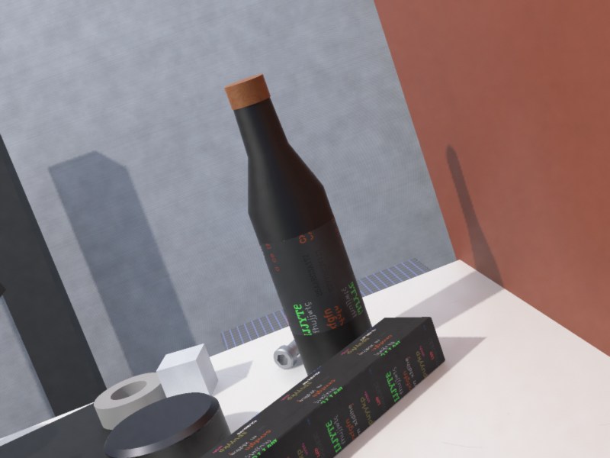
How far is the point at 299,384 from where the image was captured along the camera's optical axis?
2.227 feet

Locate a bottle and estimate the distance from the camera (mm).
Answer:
(296, 233), 731 mm

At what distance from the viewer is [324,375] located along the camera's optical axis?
2.228 ft

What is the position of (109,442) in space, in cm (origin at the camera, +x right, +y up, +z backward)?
(-13.4, -14.6, -69.5)

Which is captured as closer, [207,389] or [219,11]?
[207,389]

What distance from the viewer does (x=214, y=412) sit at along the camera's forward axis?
691 mm

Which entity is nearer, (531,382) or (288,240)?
(531,382)

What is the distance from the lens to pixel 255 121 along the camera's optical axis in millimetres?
727

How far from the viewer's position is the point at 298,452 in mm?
618

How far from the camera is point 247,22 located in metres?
2.97

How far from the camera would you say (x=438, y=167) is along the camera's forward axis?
34.89 inches

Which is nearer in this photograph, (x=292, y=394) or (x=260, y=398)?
(x=292, y=394)

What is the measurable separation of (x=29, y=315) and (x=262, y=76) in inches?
74.04

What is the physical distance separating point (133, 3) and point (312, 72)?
557mm

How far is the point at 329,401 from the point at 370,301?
275 millimetres

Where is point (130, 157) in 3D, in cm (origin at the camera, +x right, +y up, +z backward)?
(-51.1, 20.9, -296.7)

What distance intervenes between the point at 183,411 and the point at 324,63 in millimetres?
2415

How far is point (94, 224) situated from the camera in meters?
2.98
